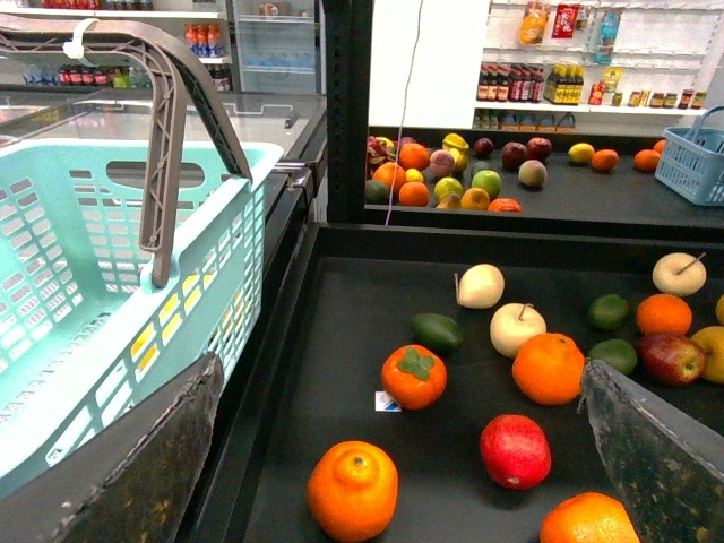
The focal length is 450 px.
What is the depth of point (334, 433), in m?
0.58
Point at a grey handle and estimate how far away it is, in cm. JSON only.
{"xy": [165, 170], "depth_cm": 22.9}
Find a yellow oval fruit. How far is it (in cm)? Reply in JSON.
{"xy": [713, 354], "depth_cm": 65.1}
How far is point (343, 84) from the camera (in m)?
0.81
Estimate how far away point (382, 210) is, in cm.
101.5
